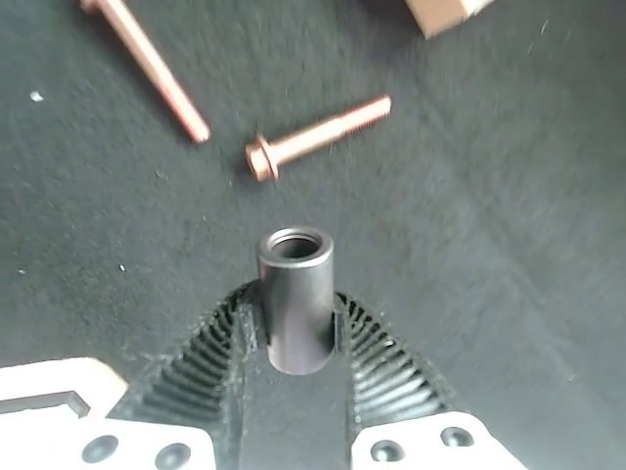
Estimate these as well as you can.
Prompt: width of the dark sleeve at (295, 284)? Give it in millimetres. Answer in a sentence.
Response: The real-world width of the dark sleeve at (295, 284) is close to 19 millimetres.

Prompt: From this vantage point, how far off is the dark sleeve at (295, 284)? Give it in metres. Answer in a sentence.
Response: The estimated depth of the dark sleeve at (295, 284) from the camera is 0.106 metres.

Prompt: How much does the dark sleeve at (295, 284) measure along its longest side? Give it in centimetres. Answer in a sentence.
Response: The longest side of the dark sleeve at (295, 284) is approximately 4.0 centimetres.

